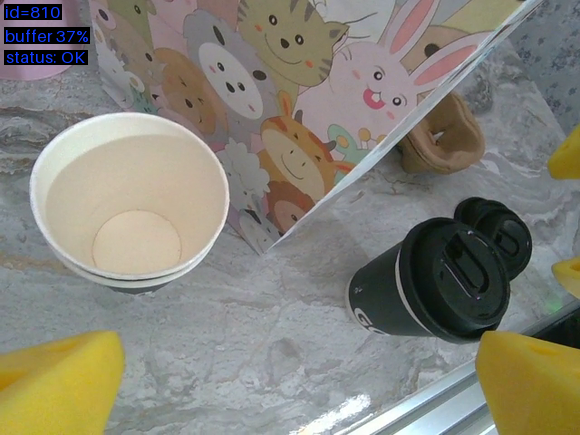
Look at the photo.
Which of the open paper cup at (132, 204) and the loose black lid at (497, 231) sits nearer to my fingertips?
the open paper cup
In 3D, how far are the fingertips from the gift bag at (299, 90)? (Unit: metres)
0.127 m
